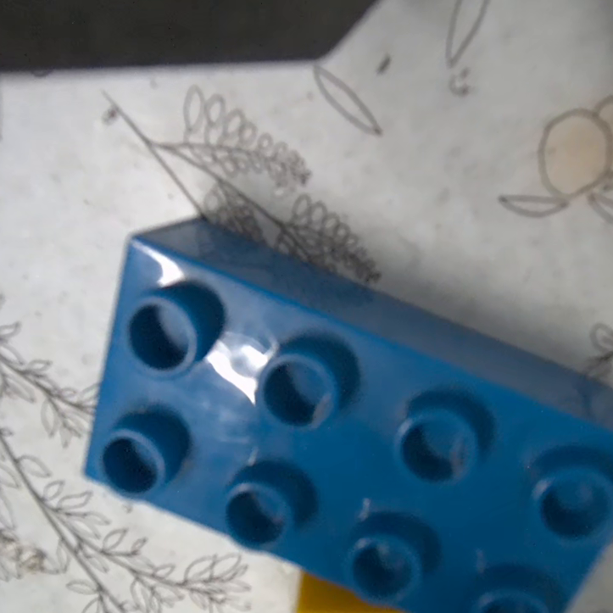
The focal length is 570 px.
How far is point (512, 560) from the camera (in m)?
0.069
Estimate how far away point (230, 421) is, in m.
0.068
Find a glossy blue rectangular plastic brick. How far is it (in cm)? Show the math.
Location: (391, 450)
Edges: (111, 335), (608, 542)
Span in the image = √((608 - 111)² + (542 - 335)²) = 538 px
Actual span ≈ 6.0 cm
Distance = focal length · actual span / span in the image = 570 · 6.0 / 538 = 6.4 cm
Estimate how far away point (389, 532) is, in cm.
6.7
